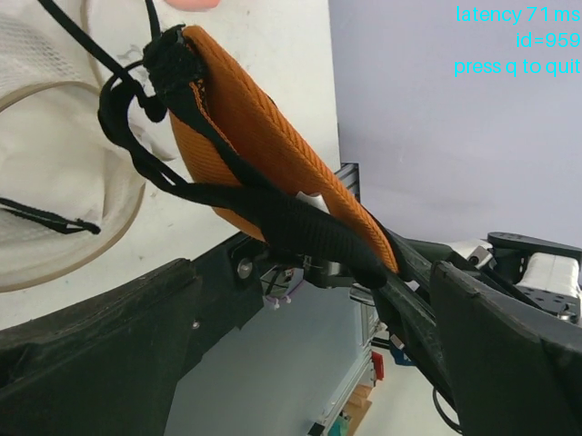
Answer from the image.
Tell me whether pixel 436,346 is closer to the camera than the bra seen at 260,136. No.
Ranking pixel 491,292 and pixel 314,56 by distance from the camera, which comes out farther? pixel 314,56
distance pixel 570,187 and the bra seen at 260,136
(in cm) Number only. 74.0
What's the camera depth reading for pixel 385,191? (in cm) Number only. 83.4
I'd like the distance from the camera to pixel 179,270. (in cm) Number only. 13.3
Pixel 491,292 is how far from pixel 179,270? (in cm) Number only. 9.6
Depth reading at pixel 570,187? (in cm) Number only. 66.2
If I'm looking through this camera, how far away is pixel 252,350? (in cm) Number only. 63.1
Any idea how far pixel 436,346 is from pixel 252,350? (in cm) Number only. 50.0
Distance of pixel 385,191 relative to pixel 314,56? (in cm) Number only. 31.8
